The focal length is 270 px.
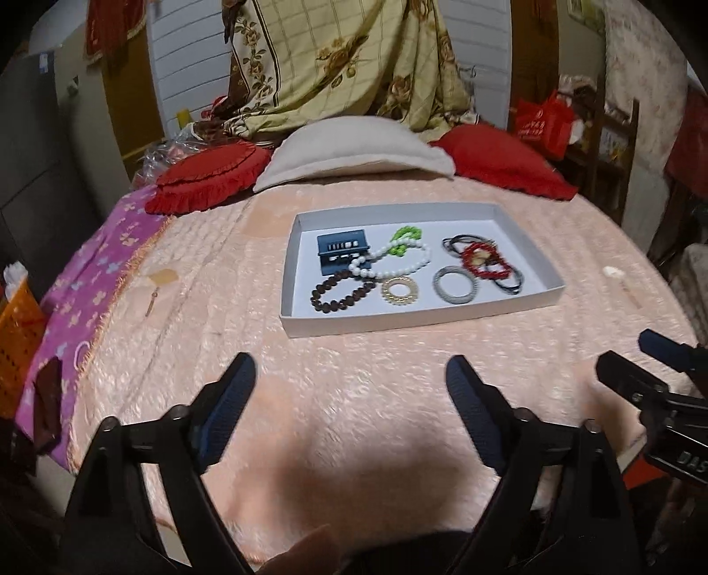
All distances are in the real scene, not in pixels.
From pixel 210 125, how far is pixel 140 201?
1.516 feet

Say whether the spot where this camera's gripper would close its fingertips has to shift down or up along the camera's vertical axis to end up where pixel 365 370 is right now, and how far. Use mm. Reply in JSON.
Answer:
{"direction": "down", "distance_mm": 40}

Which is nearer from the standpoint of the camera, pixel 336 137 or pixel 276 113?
pixel 336 137

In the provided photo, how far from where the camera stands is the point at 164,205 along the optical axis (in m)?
0.538

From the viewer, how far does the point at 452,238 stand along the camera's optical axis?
37.0cm

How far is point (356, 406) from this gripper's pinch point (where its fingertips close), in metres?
0.108

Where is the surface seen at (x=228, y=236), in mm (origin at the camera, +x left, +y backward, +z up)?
(196, -405, 85)

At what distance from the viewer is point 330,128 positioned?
0.549 m

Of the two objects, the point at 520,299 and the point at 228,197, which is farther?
the point at 228,197

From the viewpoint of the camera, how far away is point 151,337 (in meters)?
0.277

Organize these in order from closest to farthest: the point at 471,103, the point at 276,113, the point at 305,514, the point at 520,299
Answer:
the point at 305,514, the point at 520,299, the point at 276,113, the point at 471,103

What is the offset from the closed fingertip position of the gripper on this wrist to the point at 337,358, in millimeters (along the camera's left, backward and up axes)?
(11, -122, -31)

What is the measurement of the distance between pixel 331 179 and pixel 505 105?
1.199 meters

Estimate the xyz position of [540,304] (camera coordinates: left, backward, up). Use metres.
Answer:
(-0.229, -0.269, -0.018)

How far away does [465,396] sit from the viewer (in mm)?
87

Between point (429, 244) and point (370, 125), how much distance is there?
36.0 cm

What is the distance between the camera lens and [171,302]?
322 mm

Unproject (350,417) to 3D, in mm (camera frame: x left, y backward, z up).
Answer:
(0, -209, -107)

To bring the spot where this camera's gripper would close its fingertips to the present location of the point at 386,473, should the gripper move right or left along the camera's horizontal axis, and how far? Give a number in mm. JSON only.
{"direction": "right", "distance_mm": 28}

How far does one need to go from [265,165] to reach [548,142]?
1.156m

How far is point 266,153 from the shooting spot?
1.911 feet

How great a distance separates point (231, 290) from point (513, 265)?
384 millimetres

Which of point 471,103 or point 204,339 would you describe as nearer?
point 204,339

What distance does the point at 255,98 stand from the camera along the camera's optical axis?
34.58 inches

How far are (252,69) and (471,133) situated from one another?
34.54 inches

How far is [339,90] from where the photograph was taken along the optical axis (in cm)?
82.7

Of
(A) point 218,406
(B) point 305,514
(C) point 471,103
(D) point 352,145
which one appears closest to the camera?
(A) point 218,406
